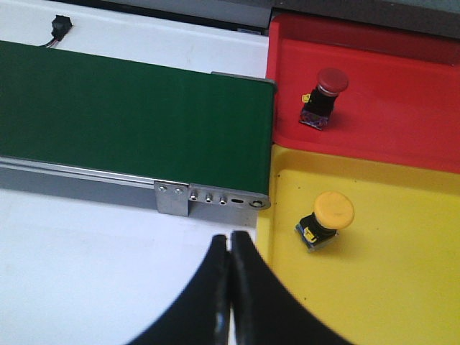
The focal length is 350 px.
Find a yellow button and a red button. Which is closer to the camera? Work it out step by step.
Yellow button: pixel (333, 208), depth ≈ 32.9 cm
Red button: pixel (333, 79), depth ≈ 41.5 cm
Comparison: 32.9 < 41.5
Closer to the camera: yellow button
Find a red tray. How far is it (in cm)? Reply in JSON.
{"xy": [397, 114], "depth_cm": 49.9}
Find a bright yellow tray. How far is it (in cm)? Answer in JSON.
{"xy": [382, 285], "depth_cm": 37.0}
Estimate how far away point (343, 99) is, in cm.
50.7
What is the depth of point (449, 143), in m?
0.480
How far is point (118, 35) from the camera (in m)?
0.536
